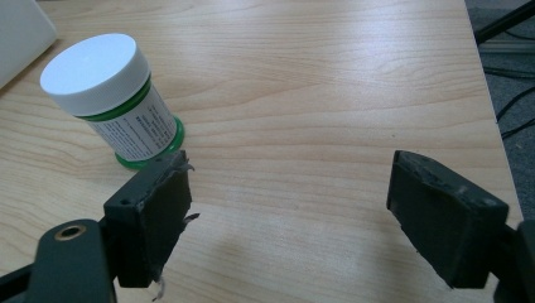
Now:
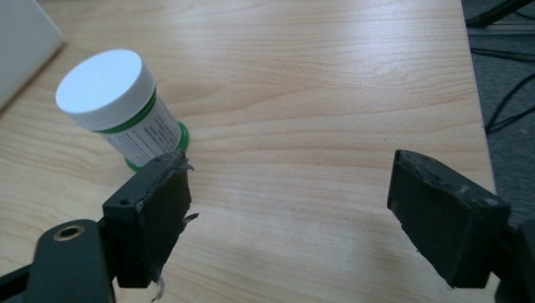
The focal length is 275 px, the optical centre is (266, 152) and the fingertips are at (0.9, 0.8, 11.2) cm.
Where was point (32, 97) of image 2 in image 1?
[20, 92]
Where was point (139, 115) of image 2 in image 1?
[131, 102]
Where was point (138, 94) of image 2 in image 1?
[131, 75]
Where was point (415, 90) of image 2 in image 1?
[423, 86]
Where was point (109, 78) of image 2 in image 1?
[100, 60]
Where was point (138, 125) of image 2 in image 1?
[130, 113]
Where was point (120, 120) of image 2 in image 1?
[110, 105]
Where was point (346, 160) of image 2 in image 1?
[352, 157]
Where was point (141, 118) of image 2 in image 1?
[134, 105]
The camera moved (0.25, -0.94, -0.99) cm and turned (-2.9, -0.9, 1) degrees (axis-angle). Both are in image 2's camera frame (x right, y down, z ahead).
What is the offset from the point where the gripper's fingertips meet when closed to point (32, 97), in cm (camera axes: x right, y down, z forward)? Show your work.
In image 1: (20, 92)
Lens distortion: small
With the camera's turn undone = (20, 92) rotated by (2.9, 0.9, -1) degrees = (24, 82)
Shift in y = 82 − 97 = -15 px
Pixels from centre = 82 − 152 = -70 px
Depth = (focal length × move down − pixels from centre × move ahead) / shift = (275 × (-0.94) − (-70) × (-0.99)) / (-15) = (-258.5 − 69.3) / (-15) = -327.8 / (-15) = 21.9 cm
Right of the camera ≈ -18.9 cm
Down from the camera ≈ -4.4 cm
Offset = (right, down, depth) − fingertips = (-18.9, -4.4, 21.9) − (0.9, 0.8, 11.2) = (-19.8, -5.2, 10.7) cm
Between the fingers? no
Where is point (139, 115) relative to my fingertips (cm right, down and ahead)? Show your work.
In image 1: (131, 102)
Lens distortion: small
With the camera's turn undone = (131, 102) rotated by (2.9, 0.9, -1) degrees = (134, 90)
Shift in y = 90 − 115 = -25 px
Pixels from centre = 90 − 152 = -62 px
Depth = (focal length × move down − pixels from centre × move ahead) / shift = (275 × (-0.94) − (-62) × (-0.99)) / (-25) = (-258.5 − 61.38) / (-25) = -319.88 / (-25) = 12.8 cm
Right of the camera = (x − centre x) × depth / focal length = (139 − 266) × 12.8 / 275 = -5.9 cm
Down from the camera = (y − centre y) × depth / focal length = (115 − 152) × 12.8 / 275 = -1.7 cm
Offset = (right, down, depth) − fingertips = (-5.9, -1.7, 12.8) − (0.9, 0.8, 11.2) = (-6.8, -2.5, 1.6) cm
Between the fingers? no
